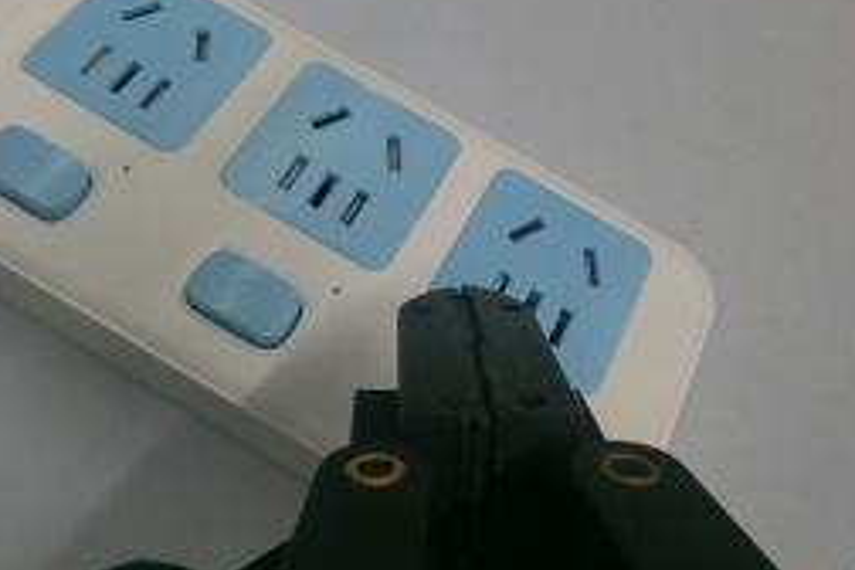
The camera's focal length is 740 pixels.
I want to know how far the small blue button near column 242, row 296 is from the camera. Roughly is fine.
12 cm.

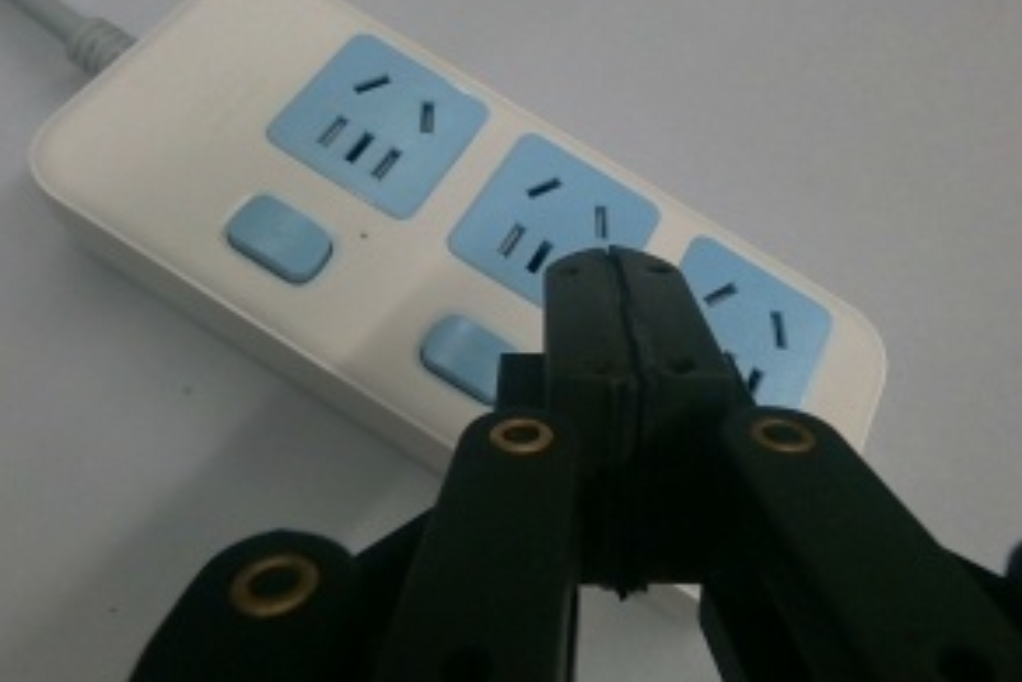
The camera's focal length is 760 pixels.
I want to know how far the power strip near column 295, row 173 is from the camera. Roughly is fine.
15 cm.

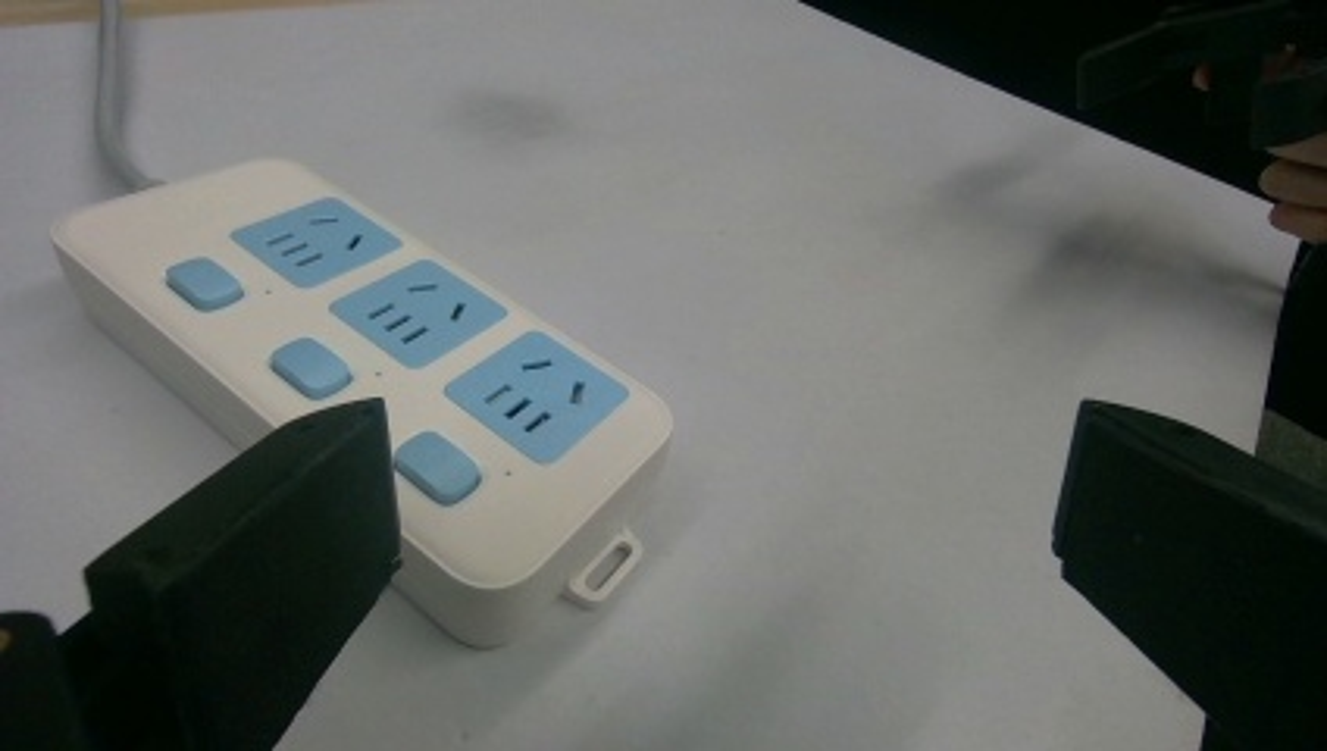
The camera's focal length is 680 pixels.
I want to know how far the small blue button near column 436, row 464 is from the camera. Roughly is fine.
15 cm.

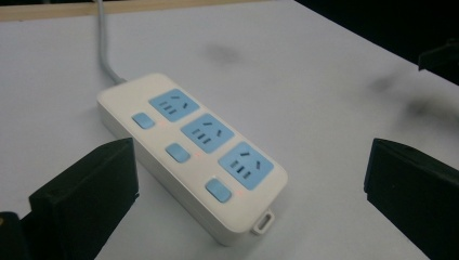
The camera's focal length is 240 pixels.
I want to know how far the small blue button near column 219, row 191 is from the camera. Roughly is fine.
16 cm.

